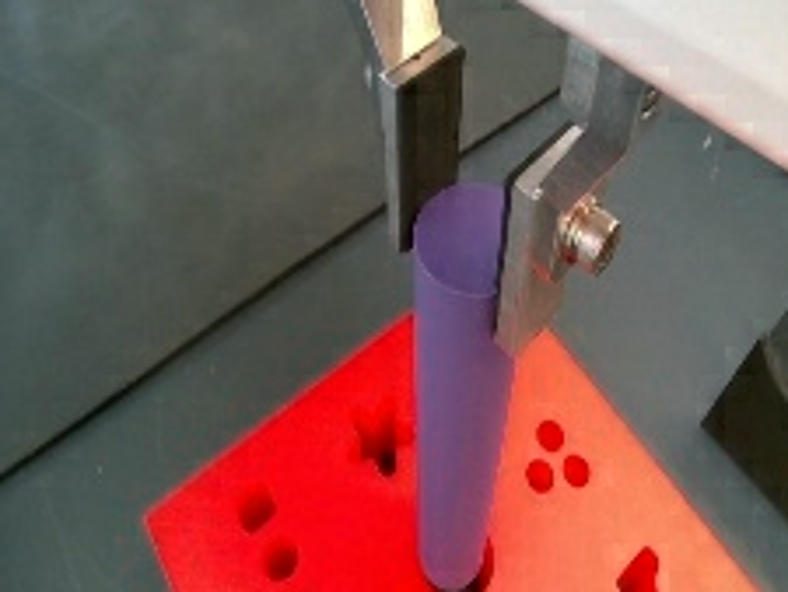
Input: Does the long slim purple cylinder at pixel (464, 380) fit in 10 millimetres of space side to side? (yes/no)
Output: no
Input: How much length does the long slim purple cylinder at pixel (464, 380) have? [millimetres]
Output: It's about 143 millimetres long.
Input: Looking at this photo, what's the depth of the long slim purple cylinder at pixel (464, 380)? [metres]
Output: Roughly 0.156 metres from the viewpoint.
